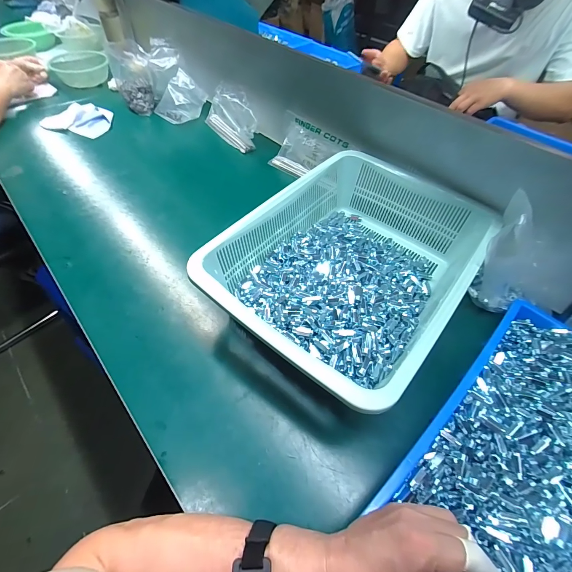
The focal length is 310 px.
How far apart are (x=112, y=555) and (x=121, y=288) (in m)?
0.38

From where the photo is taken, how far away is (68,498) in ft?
3.13

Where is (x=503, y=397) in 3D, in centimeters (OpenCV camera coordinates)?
(28.2, 14.5, 40.0)

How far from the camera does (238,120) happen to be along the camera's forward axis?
848mm

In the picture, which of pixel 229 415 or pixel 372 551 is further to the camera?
pixel 229 415

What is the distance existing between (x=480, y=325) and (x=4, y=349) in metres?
1.63

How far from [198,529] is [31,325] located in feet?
4.61

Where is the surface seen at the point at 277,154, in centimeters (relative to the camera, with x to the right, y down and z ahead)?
(-2.1, -33.1, 78.1)

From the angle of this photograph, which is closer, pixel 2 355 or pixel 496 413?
pixel 496 413

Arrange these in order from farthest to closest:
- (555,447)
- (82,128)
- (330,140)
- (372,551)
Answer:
1. (82,128)
2. (330,140)
3. (555,447)
4. (372,551)

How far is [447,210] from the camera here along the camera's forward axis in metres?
0.56

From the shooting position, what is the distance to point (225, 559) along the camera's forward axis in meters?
0.28

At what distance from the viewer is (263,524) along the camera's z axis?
307mm

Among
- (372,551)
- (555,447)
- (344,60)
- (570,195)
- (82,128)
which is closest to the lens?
(372,551)

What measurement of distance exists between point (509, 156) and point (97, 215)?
2.705ft

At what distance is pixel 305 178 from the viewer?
0.56 meters

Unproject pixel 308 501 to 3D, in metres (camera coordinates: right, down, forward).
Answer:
(0.026, 0.252, 0.363)

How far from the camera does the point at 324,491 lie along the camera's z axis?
0.37 meters

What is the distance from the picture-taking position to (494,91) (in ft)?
2.56

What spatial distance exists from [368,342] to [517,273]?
29.4cm

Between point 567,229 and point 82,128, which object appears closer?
point 567,229

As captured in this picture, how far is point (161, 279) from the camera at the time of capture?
0.57 m

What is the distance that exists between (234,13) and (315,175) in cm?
89.3
